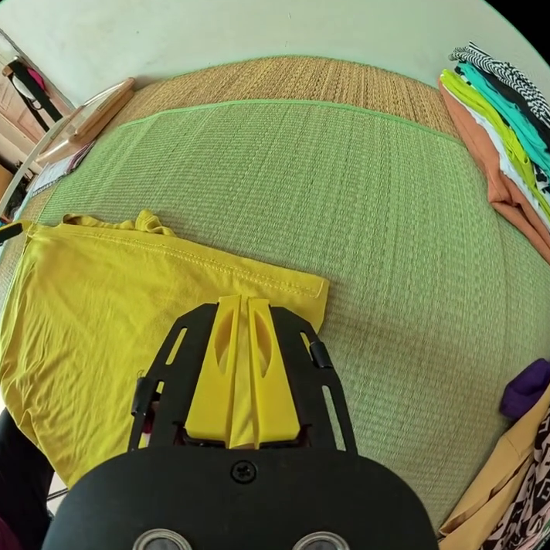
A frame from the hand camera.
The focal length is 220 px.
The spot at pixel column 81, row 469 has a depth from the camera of 13 cm.
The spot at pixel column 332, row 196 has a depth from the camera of 24 cm.
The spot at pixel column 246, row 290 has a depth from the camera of 20 cm.
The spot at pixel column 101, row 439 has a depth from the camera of 15 cm.
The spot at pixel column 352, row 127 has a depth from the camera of 28 cm.
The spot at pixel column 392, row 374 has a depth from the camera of 17 cm.
